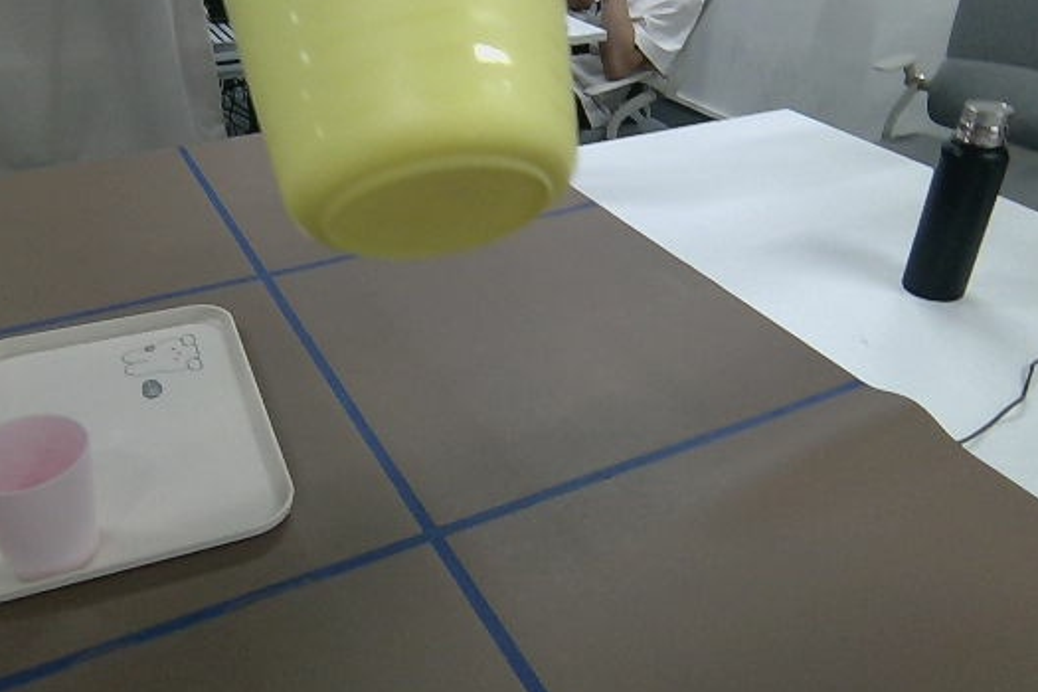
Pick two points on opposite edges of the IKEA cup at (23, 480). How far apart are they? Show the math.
Physical size ≈ 10.1 cm
Opposite edges: (17, 419), (35, 578)
Size in pixels = √((35 − 17)² + (578 − 419)²) = 160 px
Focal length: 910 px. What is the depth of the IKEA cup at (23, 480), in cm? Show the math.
Depth = focal length × physical size / size in pixels = 910 × 10.1 / 160 = 57.4 cm
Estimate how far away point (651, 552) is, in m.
0.602
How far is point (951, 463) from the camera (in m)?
0.679
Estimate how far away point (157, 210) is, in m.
1.054
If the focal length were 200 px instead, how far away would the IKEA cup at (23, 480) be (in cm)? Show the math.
Depth = focal length × physical size / size in pixels = 200 × 10.1 / 160 = 12.6 cm
